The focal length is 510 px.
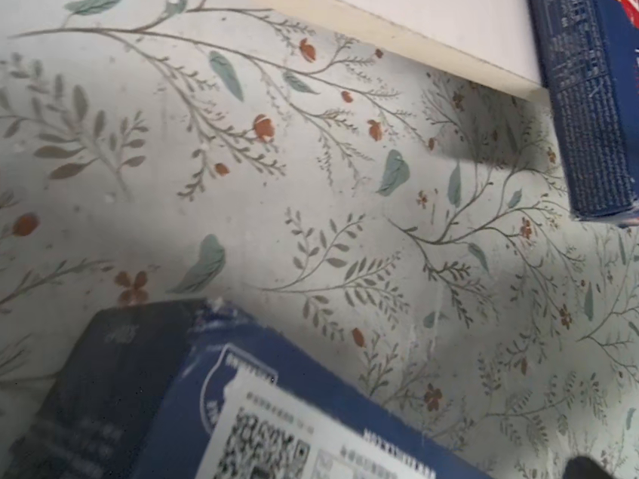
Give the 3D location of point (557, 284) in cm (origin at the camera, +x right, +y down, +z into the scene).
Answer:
(18.1, 3.1, 39.6)

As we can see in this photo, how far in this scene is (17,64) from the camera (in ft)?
0.520

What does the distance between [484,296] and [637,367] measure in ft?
0.863

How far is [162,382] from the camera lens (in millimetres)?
107

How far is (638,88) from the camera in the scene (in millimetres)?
262

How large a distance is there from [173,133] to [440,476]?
0.469 feet

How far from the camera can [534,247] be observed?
1.250 feet

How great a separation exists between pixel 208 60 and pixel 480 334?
21.6cm

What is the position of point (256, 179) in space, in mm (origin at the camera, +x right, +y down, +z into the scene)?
(-27, -25, 217)

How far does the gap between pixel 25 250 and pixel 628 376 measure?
48.9cm

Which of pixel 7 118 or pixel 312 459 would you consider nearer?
pixel 312 459

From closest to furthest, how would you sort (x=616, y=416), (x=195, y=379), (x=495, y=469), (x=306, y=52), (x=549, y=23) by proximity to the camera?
(x=195, y=379), (x=306, y=52), (x=549, y=23), (x=495, y=469), (x=616, y=416)

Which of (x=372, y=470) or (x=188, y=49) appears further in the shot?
(x=188, y=49)

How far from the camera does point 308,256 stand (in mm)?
230

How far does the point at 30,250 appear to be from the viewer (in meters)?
0.156

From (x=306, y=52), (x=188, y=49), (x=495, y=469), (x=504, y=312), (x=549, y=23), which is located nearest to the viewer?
(x=188, y=49)

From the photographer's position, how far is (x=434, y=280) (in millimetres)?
289

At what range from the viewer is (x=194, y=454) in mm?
104

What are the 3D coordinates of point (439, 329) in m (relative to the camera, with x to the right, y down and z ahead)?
(0.066, 0.045, 0.287)

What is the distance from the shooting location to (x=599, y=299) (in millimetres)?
451

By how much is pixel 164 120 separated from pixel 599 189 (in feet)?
0.686

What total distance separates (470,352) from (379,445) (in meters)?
0.180

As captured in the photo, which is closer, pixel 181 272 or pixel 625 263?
pixel 181 272
